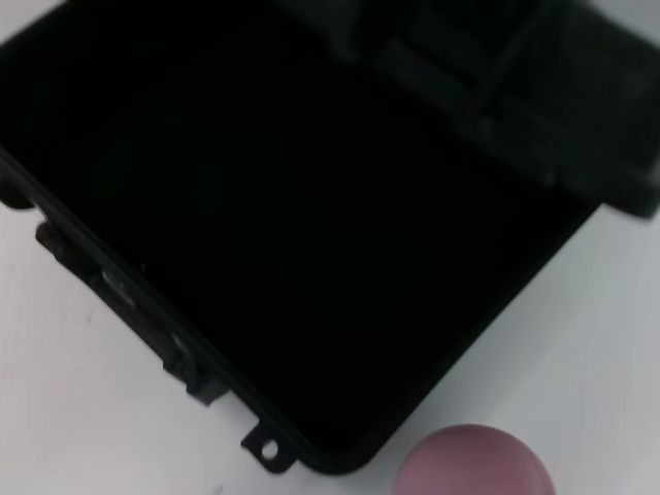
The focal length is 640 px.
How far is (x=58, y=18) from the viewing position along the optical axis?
371 mm

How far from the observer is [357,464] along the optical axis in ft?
0.769

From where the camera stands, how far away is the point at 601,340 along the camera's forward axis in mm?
349

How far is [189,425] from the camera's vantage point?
0.323 m

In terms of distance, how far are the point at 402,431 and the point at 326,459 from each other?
10.8 cm

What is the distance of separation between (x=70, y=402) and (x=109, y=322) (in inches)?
1.72

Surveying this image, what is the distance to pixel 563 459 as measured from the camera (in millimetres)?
330

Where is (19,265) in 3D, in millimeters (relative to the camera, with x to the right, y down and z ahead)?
(-159, 13, 349)

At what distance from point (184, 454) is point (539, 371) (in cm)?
18.9

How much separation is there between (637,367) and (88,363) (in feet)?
0.951

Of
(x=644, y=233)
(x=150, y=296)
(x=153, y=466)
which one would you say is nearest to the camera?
(x=150, y=296)

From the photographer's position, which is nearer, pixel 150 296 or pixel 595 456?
pixel 150 296

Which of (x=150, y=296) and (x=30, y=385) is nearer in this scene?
(x=150, y=296)

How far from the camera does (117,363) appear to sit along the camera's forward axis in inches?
13.06

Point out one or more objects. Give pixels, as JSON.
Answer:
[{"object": "peach", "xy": [474, 467]}]

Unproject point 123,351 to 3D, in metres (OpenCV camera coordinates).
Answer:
(-0.098, 0.057, 0.334)

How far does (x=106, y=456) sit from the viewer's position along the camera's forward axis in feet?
1.041

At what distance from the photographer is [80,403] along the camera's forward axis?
12.79 inches
